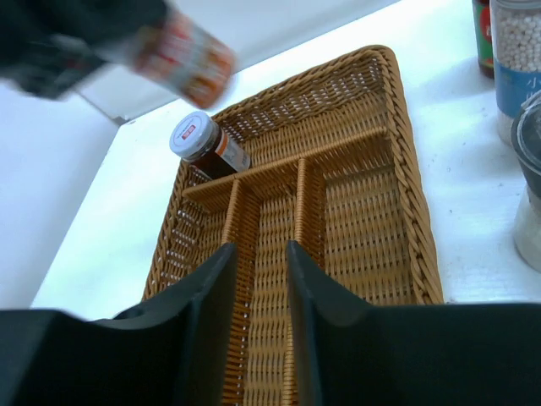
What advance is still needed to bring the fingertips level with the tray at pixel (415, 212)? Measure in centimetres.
6.8 centimetres.
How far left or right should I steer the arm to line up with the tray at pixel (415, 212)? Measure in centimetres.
Right 10.9 centimetres.
